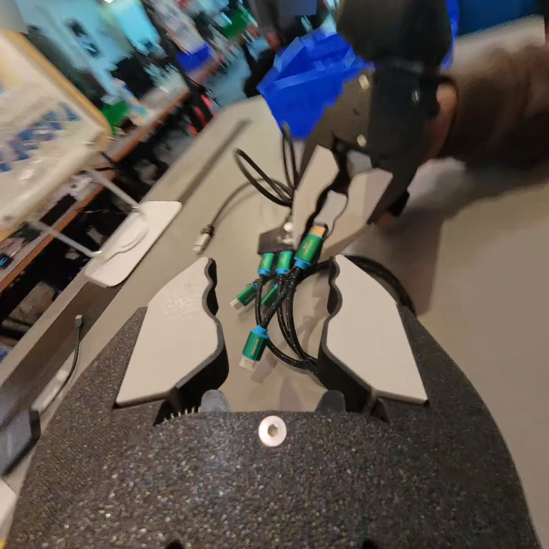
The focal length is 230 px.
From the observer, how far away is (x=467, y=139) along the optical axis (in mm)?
220

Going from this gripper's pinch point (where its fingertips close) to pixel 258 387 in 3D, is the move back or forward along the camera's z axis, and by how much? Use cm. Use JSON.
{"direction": "forward", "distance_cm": 9.7}

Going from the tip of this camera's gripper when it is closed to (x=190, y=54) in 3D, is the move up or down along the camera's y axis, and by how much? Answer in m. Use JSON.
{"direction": "up", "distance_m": 1.867}

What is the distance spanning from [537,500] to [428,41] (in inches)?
10.74

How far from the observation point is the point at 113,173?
1.467 metres

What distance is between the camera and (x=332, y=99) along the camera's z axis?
0.395m

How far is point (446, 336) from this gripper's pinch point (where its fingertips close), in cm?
17.6

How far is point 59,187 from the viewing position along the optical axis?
427mm

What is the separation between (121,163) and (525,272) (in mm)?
2047

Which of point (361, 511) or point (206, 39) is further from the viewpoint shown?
point (206, 39)

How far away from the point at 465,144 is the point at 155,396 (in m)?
0.316

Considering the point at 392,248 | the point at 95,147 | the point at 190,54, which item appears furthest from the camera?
the point at 190,54

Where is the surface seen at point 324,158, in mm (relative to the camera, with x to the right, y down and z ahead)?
(43, -99, 197)

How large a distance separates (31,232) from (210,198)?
142.4 centimetres

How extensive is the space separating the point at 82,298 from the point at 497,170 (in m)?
0.700

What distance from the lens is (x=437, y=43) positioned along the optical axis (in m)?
0.130

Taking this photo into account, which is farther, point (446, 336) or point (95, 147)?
point (95, 147)

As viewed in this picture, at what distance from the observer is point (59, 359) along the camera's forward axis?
1.278ft

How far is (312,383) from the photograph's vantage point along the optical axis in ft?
0.733

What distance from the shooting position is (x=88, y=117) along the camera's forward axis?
1.489ft

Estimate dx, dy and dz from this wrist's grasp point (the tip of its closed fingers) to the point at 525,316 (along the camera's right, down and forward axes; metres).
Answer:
(0.208, 0.044, 0.046)

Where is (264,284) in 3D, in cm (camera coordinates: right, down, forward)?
(-1.2, 1.3, 28.5)

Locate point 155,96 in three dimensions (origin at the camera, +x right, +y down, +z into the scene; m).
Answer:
(-1.058, -1.579, 2.047)

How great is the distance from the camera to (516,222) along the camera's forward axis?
233 millimetres

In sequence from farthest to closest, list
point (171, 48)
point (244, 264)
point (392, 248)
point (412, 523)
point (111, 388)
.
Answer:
1. point (171, 48)
2. point (244, 264)
3. point (392, 248)
4. point (111, 388)
5. point (412, 523)

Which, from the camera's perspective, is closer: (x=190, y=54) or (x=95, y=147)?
(x=95, y=147)

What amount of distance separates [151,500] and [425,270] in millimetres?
273
